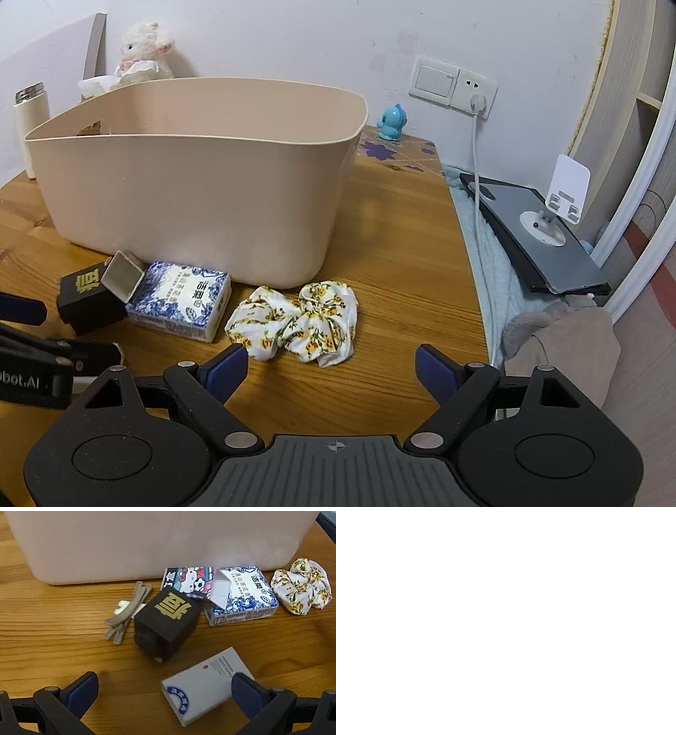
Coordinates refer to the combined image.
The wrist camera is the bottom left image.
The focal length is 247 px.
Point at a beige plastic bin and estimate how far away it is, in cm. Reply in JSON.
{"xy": [159, 511], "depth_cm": 15.5}
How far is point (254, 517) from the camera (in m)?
0.172
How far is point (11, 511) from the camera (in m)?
0.136
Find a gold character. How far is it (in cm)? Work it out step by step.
Position in the image: (172, 606)
Endpoints: (163, 598), (183, 614)
Size in the image = sqrt((183 - 163)^2 + (614 - 598)^2) = 26 px
True size ≈ 1.9 cm
Distance = focal length * true size / size in the image = 247 * 1.9 / 26 = 18.0 cm
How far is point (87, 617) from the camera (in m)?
0.202
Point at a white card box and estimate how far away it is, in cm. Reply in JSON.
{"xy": [203, 687], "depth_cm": 16.1}
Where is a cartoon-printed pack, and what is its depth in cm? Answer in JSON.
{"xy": [189, 580], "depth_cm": 18.6}
